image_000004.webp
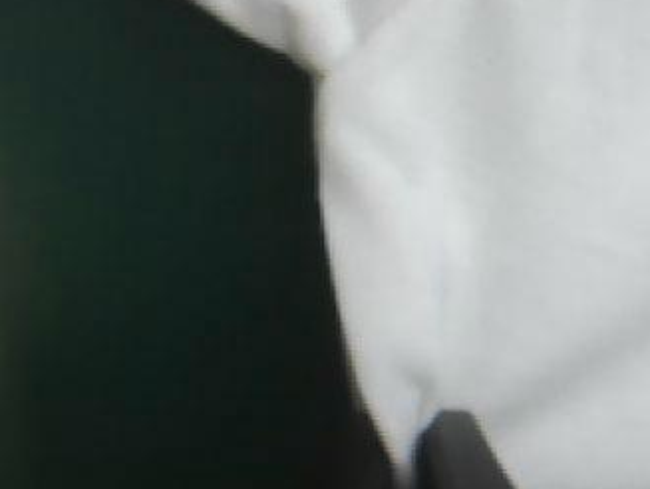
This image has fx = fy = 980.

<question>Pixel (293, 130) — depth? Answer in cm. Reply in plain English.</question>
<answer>The depth is 13 cm.</answer>
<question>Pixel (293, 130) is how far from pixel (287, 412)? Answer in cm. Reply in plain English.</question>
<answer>Somewhere around 4 cm.</answer>
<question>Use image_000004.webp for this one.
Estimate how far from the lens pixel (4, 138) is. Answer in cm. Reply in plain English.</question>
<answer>Somewhere near 13 cm.</answer>
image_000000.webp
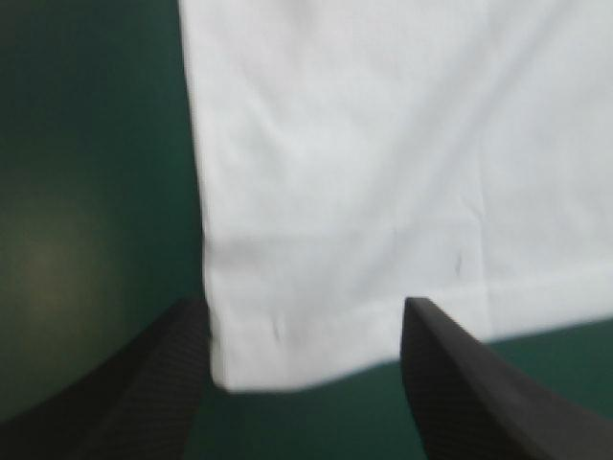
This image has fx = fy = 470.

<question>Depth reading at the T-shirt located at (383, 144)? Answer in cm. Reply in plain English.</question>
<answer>About 20 cm from the camera.</answer>
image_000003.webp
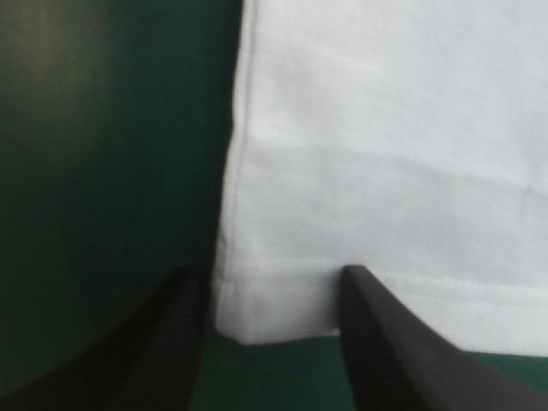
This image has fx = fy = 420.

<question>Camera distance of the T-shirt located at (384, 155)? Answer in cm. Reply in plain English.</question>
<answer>I'd say 11 cm.</answer>
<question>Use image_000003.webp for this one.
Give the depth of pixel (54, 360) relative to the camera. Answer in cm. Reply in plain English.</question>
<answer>Somewhere near 13 cm.</answer>
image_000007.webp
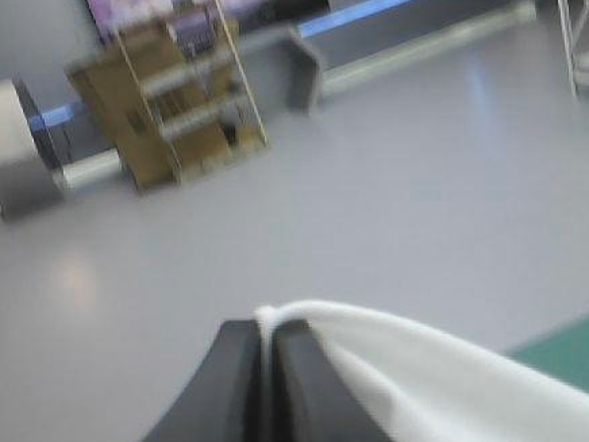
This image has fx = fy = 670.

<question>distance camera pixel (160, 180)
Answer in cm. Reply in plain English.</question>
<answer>About 406 cm from the camera.</answer>
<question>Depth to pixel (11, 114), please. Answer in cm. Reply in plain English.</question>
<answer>Roughly 411 cm.</answer>
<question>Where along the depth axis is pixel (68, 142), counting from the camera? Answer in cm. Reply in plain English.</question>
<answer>459 cm or so.</answer>
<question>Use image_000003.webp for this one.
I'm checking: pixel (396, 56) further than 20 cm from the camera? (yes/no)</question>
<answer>no</answer>
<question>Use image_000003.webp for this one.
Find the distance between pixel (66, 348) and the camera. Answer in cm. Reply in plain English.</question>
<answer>About 12 cm.</answer>
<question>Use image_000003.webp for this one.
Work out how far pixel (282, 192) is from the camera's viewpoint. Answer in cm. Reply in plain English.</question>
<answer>11 cm, roughly.</answer>
